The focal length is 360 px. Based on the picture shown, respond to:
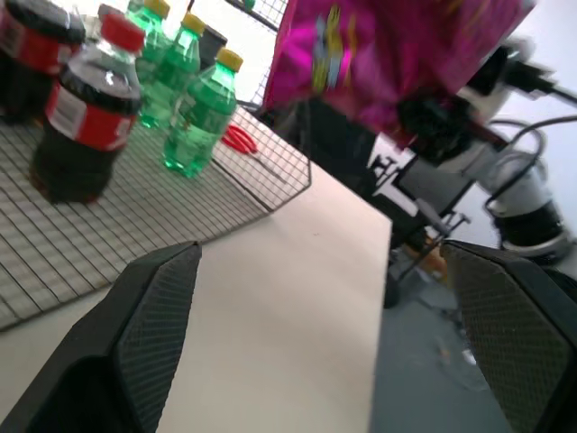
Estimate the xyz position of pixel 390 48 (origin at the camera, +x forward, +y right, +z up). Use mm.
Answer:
(227, 67, 111)

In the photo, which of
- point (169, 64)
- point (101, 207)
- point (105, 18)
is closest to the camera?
point (105, 18)

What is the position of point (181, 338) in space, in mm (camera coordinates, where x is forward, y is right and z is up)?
(87, -26, -29)

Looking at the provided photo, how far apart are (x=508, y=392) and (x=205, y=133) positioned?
0.40 m

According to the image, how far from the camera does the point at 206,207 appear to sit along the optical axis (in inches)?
16.70

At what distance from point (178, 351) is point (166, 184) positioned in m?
0.35

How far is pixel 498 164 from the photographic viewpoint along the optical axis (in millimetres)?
371

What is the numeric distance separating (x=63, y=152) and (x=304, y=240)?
32.0 cm

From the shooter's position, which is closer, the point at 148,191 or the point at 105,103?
the point at 105,103

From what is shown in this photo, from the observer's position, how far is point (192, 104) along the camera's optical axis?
0.40 metres

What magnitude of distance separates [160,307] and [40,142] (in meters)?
0.27

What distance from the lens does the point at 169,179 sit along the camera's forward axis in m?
0.43

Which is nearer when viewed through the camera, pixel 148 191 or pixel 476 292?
pixel 476 292

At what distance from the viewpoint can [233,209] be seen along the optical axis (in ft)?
1.49

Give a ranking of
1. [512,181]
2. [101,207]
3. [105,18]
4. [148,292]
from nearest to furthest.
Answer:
[148,292]
[105,18]
[101,207]
[512,181]

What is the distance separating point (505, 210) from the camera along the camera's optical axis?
39.5 centimetres

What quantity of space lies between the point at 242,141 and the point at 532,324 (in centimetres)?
62.7

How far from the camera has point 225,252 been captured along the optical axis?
0.38 metres

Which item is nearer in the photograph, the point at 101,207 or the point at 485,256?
the point at 485,256

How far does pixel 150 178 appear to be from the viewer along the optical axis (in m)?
0.40

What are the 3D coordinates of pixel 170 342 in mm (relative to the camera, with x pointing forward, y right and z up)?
(80, -26, -28)

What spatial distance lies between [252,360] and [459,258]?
226 millimetres

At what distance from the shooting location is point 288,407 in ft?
0.88
